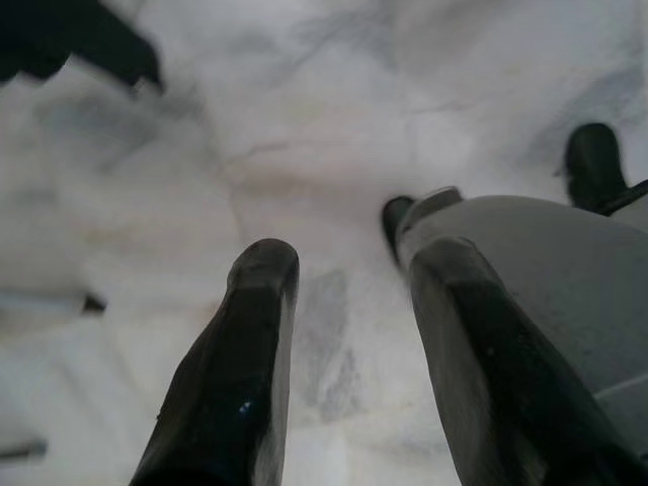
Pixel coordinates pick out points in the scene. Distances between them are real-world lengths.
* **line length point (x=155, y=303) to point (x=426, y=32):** 22.0 inches
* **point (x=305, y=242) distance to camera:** 24.0 inches
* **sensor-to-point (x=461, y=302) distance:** 2.8 inches
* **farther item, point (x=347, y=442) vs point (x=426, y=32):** Point (x=347, y=442)
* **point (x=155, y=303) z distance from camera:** 25.2 inches
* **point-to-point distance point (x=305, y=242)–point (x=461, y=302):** 21.3 inches
